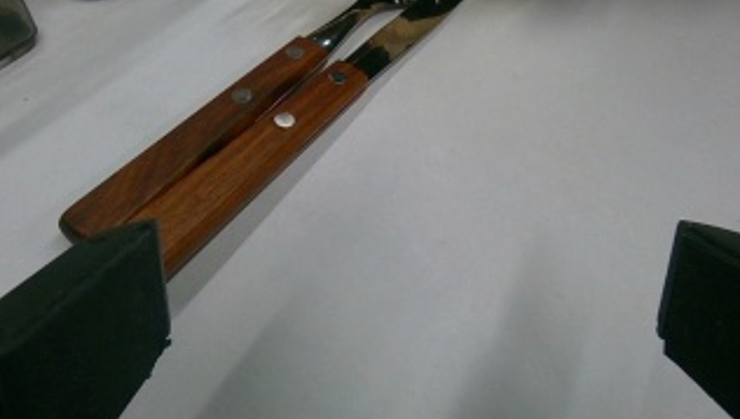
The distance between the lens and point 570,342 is 131 millimeters.
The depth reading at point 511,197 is 157 millimeters.
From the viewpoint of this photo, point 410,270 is 138 millimeters away.
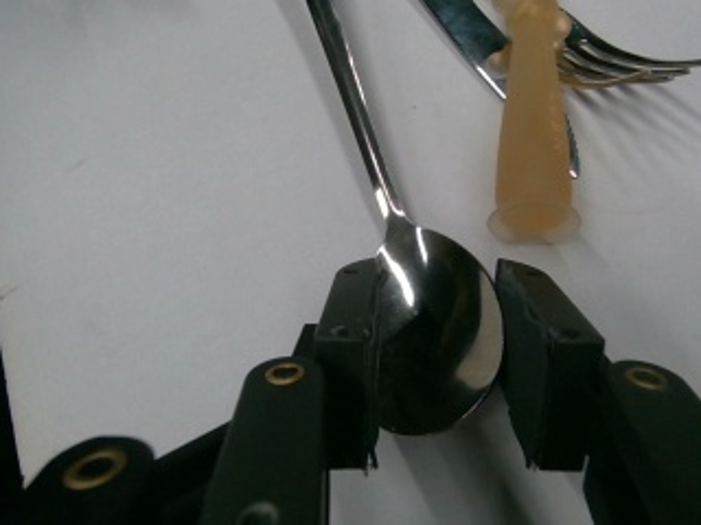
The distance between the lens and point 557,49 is 137 millimeters.
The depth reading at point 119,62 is 177 millimeters.
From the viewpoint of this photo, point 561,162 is 108 millimeters away.
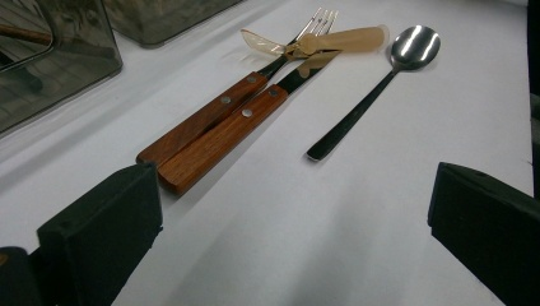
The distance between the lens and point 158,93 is 179 millimeters.
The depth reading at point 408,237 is 139 millimeters.
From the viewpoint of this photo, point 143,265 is 115 millimeters away.
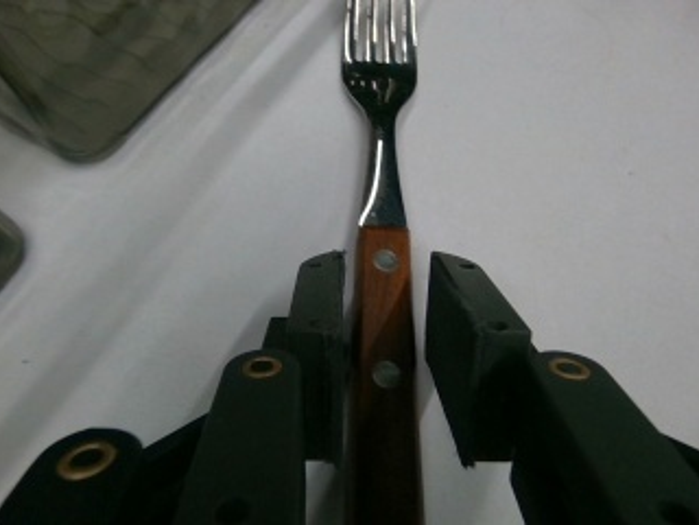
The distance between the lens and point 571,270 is 125 millimeters.
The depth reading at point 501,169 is 138 millimeters.
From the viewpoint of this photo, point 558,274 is 124 millimeters away.
